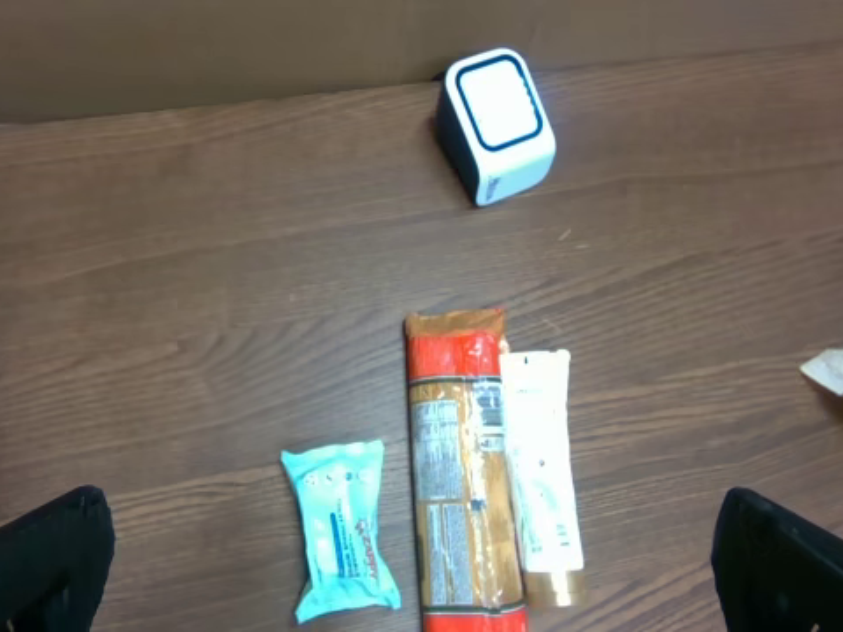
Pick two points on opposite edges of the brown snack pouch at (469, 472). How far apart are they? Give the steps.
Real span ≈ 7.5 cm
Opposite edges: (415, 476), (506, 470)
Span in pixels = √((506 − 415)² + (476 − 470)²) = 91 px
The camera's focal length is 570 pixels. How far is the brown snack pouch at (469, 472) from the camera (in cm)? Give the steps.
Depth = focal length × real span / span in pixels = 570 × 7.5 / 91 = 47.0 cm
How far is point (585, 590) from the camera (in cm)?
48.1
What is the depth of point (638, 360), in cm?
55.8
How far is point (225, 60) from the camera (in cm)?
56.6
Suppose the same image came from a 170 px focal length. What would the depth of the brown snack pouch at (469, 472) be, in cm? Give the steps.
Depth = focal length × real span / span in pixels = 170 × 7.5 / 91 = 14.0 cm
